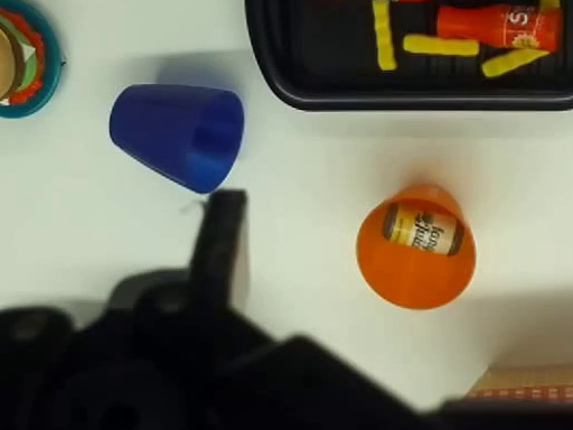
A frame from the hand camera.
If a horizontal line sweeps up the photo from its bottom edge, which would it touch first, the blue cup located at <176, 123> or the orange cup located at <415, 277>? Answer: the orange cup
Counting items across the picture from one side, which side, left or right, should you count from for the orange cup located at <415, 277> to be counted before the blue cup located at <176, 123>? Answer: right
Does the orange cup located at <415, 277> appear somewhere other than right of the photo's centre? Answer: no
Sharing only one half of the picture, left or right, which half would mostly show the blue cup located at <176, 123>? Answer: left
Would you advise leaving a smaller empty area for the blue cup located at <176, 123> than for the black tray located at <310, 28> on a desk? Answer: yes
